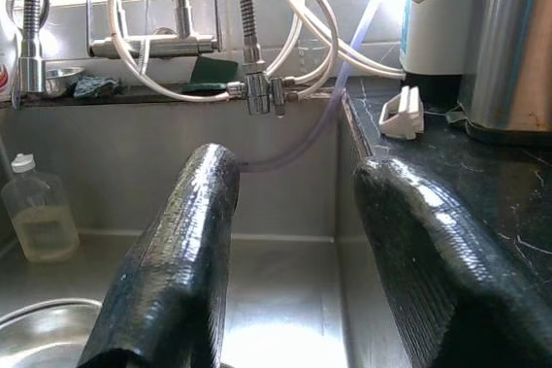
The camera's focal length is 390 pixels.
[INFO] the bottle seen at (33, 196) span across: 8.1 cm.
[INFO] range to the small steel bowl seen at (61, 80): 56.3 cm.
[INFO] Euclidean distance the bottle seen at (33, 196) to the small steel bowl seen at (61, 80): 17.5 cm.
